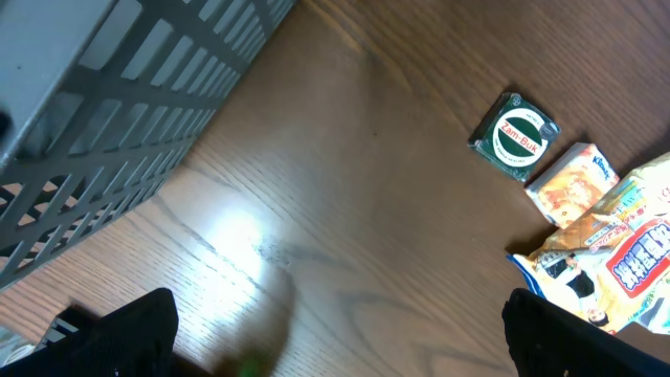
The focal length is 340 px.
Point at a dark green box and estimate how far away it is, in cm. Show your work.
Position in the image: (513, 137)
Edges: (494, 164), (535, 108)
Span in the image = √((535 − 494)² + (164 − 108)²) = 69 px
Real span ≈ 6.5 cm
Depth = focal length × real span / span in the image = 340 × 6.5 / 69 = 32.0 cm
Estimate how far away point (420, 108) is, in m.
0.343
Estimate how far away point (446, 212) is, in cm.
36.0
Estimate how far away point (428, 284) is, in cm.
37.1
